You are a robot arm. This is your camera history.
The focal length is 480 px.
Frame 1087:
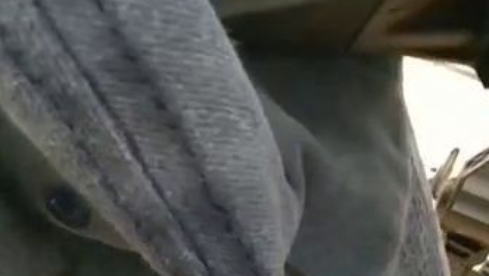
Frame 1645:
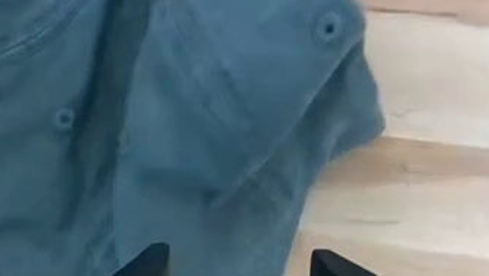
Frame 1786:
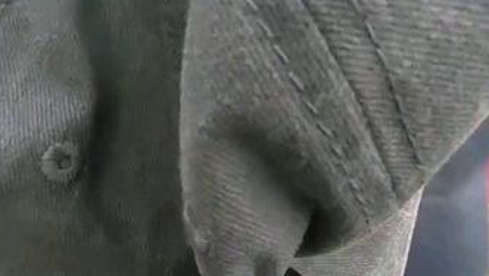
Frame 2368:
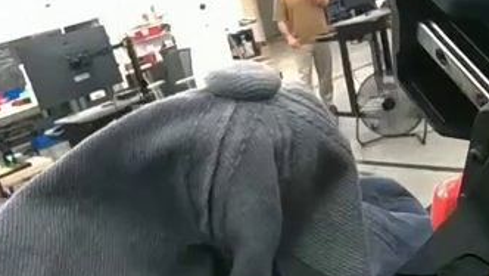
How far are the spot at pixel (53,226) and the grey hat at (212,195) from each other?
Roughly 4 centimetres
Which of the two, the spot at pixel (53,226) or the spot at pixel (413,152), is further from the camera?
The spot at pixel (413,152)
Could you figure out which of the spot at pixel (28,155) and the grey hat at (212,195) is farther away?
The spot at pixel (28,155)
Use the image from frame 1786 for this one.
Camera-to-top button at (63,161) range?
Roughly 9 centimetres
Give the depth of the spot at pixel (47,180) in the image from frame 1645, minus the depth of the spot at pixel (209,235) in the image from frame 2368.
9 centimetres
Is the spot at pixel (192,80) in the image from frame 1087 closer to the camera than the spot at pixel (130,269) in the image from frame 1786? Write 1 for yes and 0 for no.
1
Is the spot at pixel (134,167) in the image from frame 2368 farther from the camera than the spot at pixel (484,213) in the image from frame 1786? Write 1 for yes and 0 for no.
0
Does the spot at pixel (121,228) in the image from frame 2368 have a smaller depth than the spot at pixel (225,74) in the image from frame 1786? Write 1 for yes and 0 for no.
0
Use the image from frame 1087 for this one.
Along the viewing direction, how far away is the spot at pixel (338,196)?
Roughly 11 centimetres
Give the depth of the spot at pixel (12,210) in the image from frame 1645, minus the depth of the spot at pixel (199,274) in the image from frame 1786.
11 centimetres
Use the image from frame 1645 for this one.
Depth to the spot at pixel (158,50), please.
Roughly 16 centimetres
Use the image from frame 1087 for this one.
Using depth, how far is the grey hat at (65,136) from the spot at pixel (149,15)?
Roughly 2 centimetres
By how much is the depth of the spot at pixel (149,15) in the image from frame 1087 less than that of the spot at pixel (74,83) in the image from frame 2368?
306 centimetres
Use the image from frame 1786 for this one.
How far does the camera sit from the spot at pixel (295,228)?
Roughly 8 centimetres
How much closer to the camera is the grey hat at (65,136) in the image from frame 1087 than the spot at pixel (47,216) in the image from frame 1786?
2 centimetres
